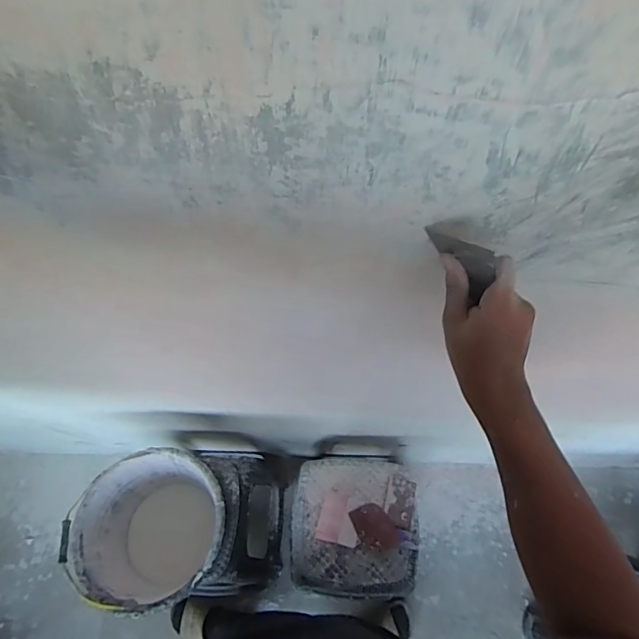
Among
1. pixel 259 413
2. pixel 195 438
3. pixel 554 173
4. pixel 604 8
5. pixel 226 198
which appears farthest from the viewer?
pixel 195 438

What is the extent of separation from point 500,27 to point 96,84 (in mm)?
234

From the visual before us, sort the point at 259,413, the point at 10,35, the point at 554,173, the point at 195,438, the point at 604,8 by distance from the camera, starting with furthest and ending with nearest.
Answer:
1. the point at 195,438
2. the point at 259,413
3. the point at 554,173
4. the point at 10,35
5. the point at 604,8

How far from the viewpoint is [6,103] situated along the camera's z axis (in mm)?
291

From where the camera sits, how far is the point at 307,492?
108.8cm

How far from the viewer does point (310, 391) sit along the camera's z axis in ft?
3.082

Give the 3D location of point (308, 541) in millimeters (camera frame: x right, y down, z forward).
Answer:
(-25, 517, 1047)

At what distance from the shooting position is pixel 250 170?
334 mm

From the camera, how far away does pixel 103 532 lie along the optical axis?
0.972 m

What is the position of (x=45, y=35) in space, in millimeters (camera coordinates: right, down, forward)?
(-154, -159, 252)

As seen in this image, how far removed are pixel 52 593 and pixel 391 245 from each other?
1648 mm

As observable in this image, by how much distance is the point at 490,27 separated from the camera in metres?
0.233

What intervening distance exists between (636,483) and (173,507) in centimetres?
147.6

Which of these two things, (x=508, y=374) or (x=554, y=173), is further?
(x=508, y=374)

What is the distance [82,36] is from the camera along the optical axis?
25.0 centimetres

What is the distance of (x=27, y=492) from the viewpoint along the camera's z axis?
65.51 inches

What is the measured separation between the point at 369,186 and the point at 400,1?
131mm

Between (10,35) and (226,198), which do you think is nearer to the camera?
(10,35)

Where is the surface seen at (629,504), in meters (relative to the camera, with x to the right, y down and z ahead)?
(1.028, 0.613, 1.493)

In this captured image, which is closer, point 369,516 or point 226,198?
point 226,198

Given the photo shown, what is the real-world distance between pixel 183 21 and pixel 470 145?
190 mm

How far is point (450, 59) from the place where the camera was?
24.9 centimetres

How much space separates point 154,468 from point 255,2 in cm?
99.2
